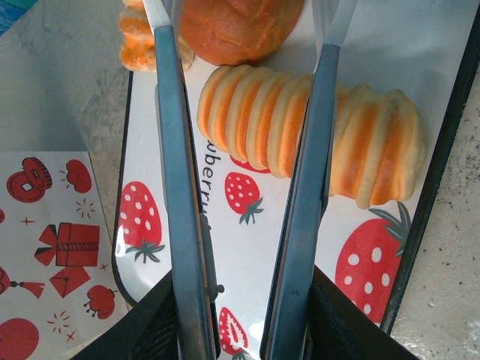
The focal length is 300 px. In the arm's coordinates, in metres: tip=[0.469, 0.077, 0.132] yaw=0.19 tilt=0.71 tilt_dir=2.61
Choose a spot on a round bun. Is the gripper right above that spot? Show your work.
Round bun: pixel (240, 25)
Going straight down, the gripper lands at: (244, 278)
Offset right in the picture ≈ -0.051 m
Offset up in the picture ≈ 0.124 m
Picture right, in the arm's axes = (cos(yaw), sin(yaw)) = (cos(0.19), sin(0.19)) = (0.982, 0.189)
Picture up, in the arm's axes = (-sin(yaw), cos(yaw)) = (-0.189, 0.982)
Move = offset right × picture right + offset up × picture up = -0.051 × (0.982, 0.189) + 0.124 × (-0.189, 0.982) = (-0.074, 0.112) m
Target = tip + move = (0.469, 0.077) + (-0.074, 0.112) = (0.395, 0.189) m
Length of the move = √((-0.074)² + 0.112²) = 0.134 m
Lined up (within 0.02 m)? 0.134 ≥ 0.02, so no
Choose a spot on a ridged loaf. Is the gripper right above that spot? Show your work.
Ridged loaf: pixel (252, 119)
Going straight down, the gripper lands at: (244, 278)
Offset right in the picture ≈ -0.041 m, ignoring height (the point only appears right of the landing spot because of the viewpoint)
Offset up in the picture ≈ 0.065 m
Picture right, in the arm's axes = (cos(yaw), sin(yaw)) = (cos(0.19), sin(0.19)) = (0.982, 0.189)
Picture up, in the arm's axes = (-sin(yaw), cos(yaw)) = (-0.189, 0.982)
Move = offset right × picture right + offset up × picture up = -0.041 × (0.982, 0.189) + 0.065 × (-0.189, 0.982) = (-0.053, 0.056) m
Target = tip + move = (0.469, 0.077) + (-0.053, 0.056) = (0.416, 0.133) m
Length of the move = √((-0.053)² + 0.056²) = 0.077 m
Lined up (within 0.02 m)? 0.077 ≥ 0.02, so no
